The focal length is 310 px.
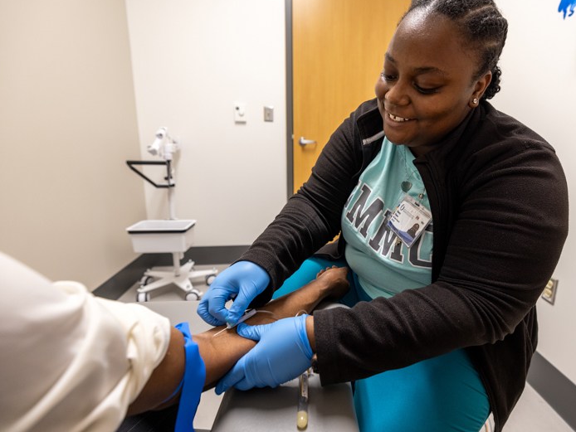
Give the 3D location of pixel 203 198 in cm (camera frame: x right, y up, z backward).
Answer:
(-65, 14, -247)

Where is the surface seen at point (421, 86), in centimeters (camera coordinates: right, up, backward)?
(30, 29, -66)

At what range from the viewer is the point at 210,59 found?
7.30 ft

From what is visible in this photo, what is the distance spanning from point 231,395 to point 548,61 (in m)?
1.58

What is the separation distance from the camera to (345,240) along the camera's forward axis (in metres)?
1.00

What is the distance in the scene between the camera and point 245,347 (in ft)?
2.29

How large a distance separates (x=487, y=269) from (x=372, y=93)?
2.13 meters

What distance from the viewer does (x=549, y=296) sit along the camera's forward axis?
48.2 inches

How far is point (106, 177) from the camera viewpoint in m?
2.01

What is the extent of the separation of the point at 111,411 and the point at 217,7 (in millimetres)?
2450

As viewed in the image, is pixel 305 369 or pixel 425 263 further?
pixel 425 263

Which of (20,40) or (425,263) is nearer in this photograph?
(425,263)

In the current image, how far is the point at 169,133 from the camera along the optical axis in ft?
7.67

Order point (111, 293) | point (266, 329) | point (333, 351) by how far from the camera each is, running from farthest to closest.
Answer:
point (111, 293), point (266, 329), point (333, 351)

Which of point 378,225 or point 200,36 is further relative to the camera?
point 200,36

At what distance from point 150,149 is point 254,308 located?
1459 mm

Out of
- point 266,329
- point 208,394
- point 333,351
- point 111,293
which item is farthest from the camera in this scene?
point 111,293

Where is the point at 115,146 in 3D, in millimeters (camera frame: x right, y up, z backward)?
(-1115, 458, -2081)

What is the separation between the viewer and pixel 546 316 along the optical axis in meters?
1.25

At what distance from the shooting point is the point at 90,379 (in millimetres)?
374

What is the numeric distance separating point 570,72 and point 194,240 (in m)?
2.44

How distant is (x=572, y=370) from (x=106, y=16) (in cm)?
294

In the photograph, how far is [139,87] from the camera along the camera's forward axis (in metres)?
2.26
